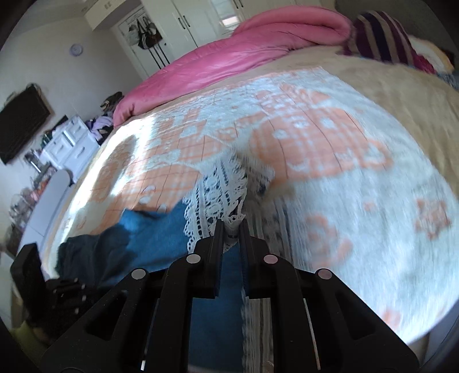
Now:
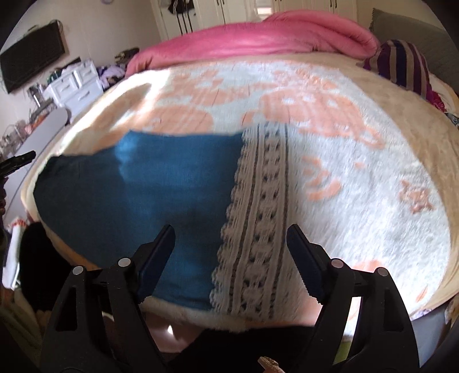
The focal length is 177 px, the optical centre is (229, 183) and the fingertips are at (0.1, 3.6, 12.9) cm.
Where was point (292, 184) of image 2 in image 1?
[298, 262]
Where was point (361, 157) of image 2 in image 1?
[370, 193]
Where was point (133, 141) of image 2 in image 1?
[134, 221]
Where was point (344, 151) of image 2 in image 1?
[351, 192]
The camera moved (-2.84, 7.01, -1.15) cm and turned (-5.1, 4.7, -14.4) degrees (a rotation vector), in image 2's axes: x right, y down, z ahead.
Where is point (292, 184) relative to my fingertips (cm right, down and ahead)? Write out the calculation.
Same point in image 1: (298, 262)
Lens distortion: too large to triangulate
Estimated depth ≈ 17.1 cm
Right of the camera ≈ 6.4 cm
Down from the camera ≈ 0.1 cm
From the fingertips = (right, down, depth) − fingertips = (6.4, 0.1, 17.1) − (0.1, 3.6, 12.9) = (6.3, -3.5, 4.2) cm
Between the fingers? no
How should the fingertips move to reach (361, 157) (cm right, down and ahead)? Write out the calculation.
Same point in image 1: (370, 193)
Lens distortion: too large to triangulate
Estimated depth ≈ 18.2 cm
Right of the camera ≈ 17.3 cm
Down from the camera ≈ -3.4 cm
From the fingertips = (right, down, depth) − fingertips = (17.3, -3.4, 18.2) − (0.1, 3.6, 12.9) = (17.2, -7.0, 5.3) cm
Between the fingers? no
